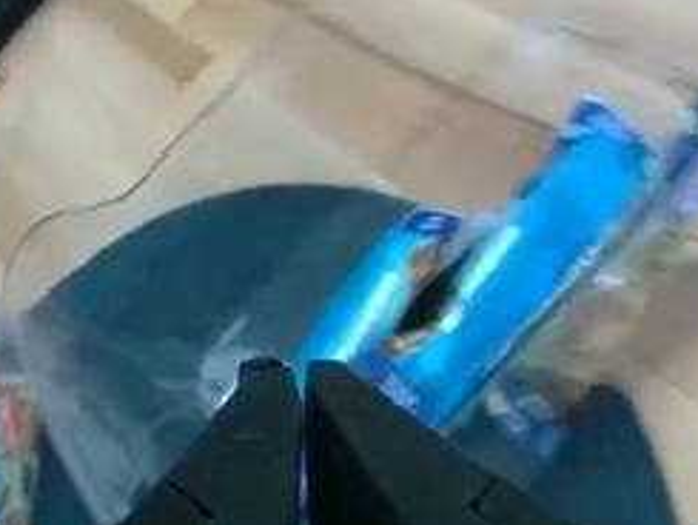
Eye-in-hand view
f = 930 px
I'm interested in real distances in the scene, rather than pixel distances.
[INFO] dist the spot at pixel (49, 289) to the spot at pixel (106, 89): 0.137 meters.
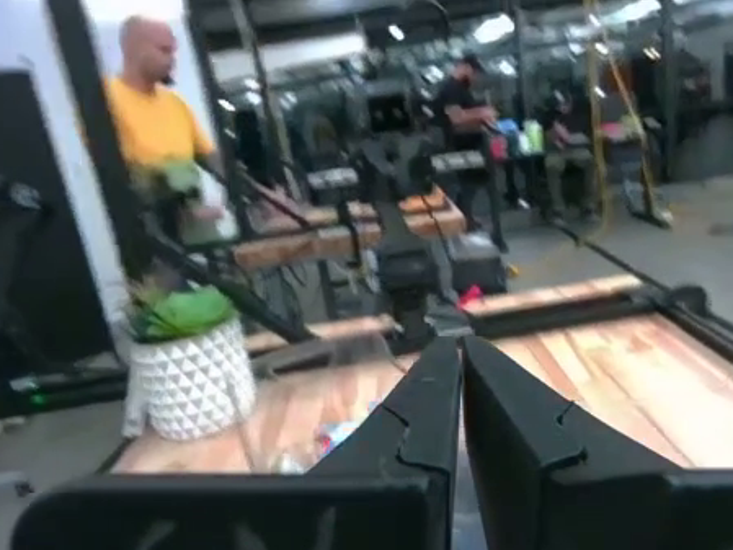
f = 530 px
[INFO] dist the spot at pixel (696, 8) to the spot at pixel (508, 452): 5.504 meters.
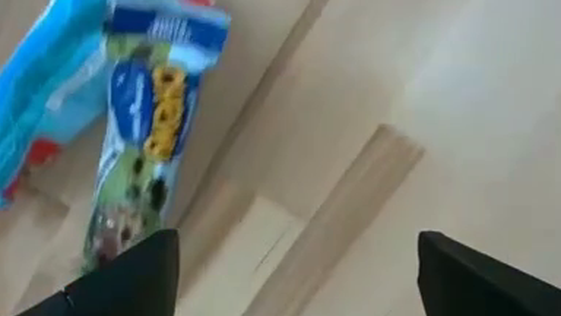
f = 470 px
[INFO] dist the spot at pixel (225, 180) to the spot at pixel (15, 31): 0.100 meters.
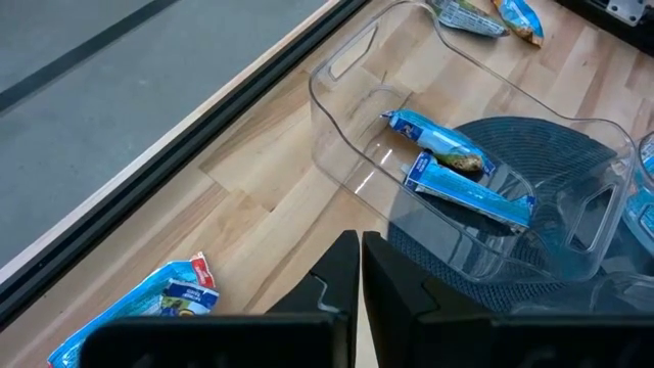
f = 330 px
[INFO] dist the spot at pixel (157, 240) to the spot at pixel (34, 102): 1.387 meters.
